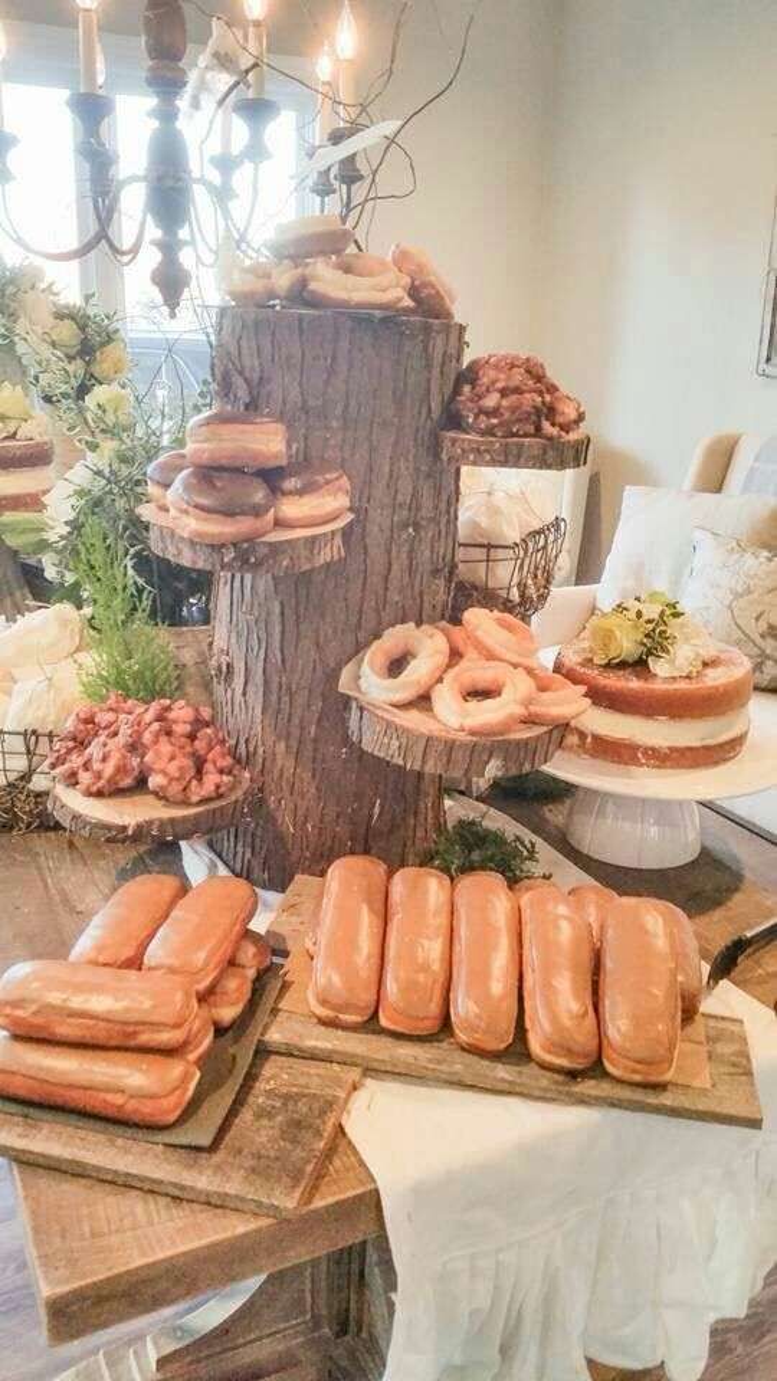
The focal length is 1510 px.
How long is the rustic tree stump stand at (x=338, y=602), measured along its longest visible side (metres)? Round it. 0.5
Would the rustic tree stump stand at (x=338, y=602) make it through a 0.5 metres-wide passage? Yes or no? yes
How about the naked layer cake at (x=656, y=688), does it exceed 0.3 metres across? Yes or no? no
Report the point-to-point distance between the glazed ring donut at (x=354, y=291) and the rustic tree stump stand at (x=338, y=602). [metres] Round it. 0.3
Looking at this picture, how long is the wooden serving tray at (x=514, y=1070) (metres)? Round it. 0.4
